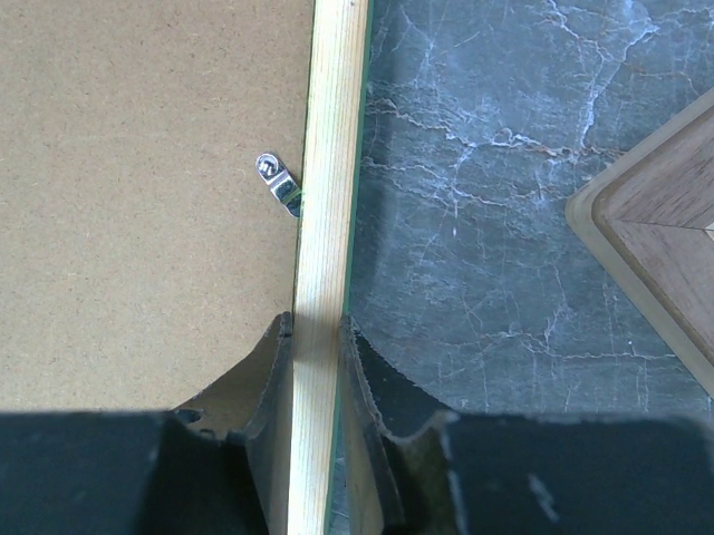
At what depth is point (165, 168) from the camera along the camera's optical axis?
0.503 ft

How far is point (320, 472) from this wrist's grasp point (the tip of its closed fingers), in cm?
4.5

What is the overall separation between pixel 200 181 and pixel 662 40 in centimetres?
14.7

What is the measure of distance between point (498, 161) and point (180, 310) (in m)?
0.12

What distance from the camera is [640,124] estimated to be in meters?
0.15

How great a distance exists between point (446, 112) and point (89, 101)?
0.384 ft

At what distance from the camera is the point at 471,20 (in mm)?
153

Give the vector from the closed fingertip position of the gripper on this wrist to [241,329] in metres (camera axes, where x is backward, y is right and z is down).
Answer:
(-0.009, -0.026, 0.003)

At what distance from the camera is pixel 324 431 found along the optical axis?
0.14m

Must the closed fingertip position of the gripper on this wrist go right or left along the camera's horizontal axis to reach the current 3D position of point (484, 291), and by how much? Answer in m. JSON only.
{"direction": "right", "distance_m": 0.054}

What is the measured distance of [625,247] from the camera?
0.13 m

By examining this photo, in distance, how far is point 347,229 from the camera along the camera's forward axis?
0.14 metres

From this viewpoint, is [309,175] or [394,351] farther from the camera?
[394,351]

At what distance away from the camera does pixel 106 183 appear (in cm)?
15.5

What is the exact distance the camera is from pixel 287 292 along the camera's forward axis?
0.512ft

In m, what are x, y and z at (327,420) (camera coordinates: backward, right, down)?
(-0.144, -0.009, 0.046)

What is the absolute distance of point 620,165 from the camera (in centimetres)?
14.2

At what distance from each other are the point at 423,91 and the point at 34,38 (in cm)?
13.1

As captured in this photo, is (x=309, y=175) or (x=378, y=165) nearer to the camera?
(x=309, y=175)

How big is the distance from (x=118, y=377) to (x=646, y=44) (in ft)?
0.66

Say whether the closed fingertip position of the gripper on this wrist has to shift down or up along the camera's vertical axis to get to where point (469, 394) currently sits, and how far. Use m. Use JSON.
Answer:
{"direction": "down", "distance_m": 0.025}

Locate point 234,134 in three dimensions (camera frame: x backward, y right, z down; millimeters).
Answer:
(-151, -39, -42)

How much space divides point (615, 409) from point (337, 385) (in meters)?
0.09

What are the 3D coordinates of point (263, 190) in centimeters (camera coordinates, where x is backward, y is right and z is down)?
(-15.3, -3.0, -2.5)
